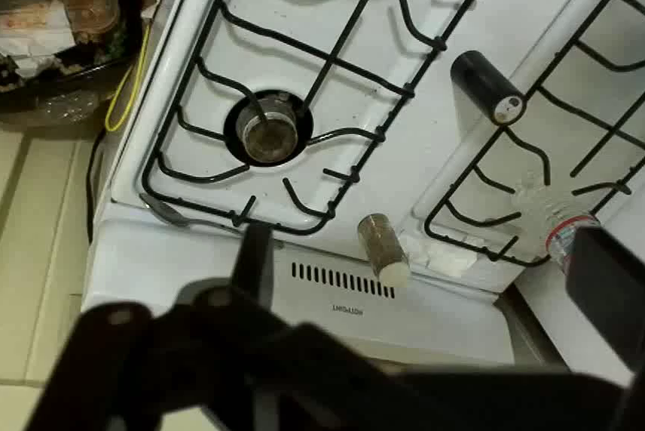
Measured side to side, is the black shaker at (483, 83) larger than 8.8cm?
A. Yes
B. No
B

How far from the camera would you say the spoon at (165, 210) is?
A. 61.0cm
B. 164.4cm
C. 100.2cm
A

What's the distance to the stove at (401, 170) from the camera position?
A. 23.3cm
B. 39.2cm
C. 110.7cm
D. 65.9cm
D

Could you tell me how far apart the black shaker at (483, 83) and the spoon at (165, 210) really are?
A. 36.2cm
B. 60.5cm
A

